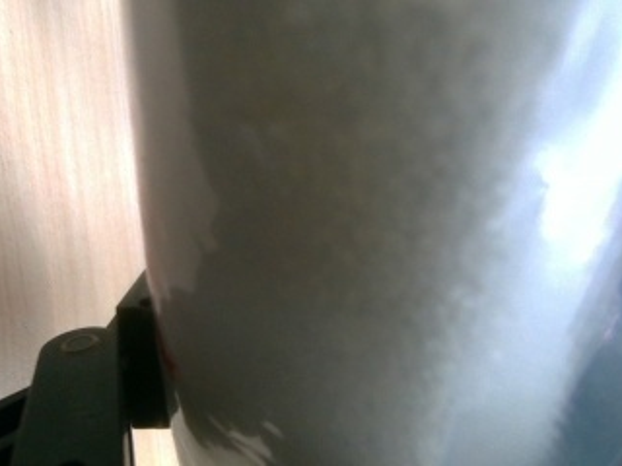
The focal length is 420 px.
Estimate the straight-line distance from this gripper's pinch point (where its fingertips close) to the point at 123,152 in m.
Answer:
0.12

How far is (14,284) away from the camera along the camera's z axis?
13.7 cm

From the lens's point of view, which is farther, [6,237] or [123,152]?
[123,152]

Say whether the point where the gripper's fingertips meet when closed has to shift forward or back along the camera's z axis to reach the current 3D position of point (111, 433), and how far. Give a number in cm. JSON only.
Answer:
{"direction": "back", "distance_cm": 6.2}

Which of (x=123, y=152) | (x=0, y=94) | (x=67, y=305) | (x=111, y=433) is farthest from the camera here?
(x=123, y=152)

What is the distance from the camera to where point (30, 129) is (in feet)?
0.47

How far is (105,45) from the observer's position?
0.569 feet

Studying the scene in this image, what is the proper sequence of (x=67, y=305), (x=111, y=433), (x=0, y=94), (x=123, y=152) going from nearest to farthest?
(x=111, y=433) → (x=0, y=94) → (x=67, y=305) → (x=123, y=152)

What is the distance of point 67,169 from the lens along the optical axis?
15.5cm

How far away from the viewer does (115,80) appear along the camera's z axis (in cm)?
17.8

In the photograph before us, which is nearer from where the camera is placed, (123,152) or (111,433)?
(111,433)

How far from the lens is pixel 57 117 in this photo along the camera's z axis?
15.2cm

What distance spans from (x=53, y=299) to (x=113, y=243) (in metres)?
0.04

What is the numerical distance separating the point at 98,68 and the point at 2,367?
120 millimetres

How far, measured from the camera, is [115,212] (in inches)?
6.95

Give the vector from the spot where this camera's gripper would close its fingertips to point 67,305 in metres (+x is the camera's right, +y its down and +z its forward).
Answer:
(-0.095, 0.019, 0.042)

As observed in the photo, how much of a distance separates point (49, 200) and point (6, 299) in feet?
0.12

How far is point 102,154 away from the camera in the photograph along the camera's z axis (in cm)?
17.0

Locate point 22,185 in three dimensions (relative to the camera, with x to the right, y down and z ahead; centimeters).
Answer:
(-10.0, -1.7, 13.9)

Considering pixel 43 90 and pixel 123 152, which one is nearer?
pixel 43 90

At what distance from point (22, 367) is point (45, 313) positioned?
0.02 m

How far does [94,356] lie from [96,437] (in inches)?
0.72

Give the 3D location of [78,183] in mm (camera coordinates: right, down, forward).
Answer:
(-92, -20, 160)

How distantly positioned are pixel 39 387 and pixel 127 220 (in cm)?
13.7

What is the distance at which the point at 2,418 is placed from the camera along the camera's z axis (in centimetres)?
6.2

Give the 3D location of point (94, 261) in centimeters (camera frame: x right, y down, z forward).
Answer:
(-8.9, 1.2, 16.7)
